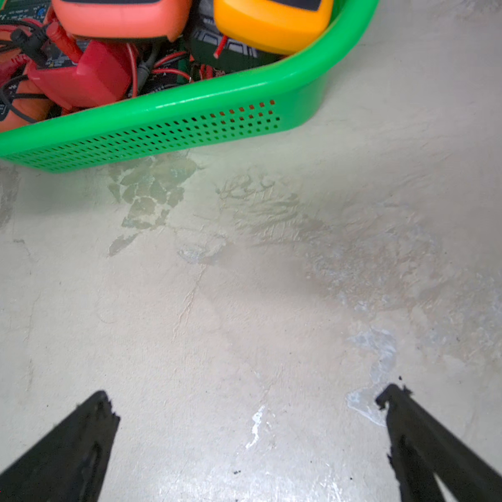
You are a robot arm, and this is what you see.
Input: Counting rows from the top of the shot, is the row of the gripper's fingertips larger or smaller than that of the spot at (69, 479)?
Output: smaller
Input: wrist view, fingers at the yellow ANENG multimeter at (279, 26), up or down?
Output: up
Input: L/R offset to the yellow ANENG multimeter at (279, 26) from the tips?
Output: right 1.5 cm
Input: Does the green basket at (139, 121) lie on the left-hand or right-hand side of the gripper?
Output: left
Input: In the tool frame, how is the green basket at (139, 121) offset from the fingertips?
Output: left 6.9 cm, up 7.6 cm, forward 12.7 cm
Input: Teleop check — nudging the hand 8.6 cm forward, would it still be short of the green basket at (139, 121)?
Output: yes
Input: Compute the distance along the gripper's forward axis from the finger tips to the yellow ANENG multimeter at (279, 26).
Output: about 12.2 cm
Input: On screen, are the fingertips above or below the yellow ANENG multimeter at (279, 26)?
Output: below
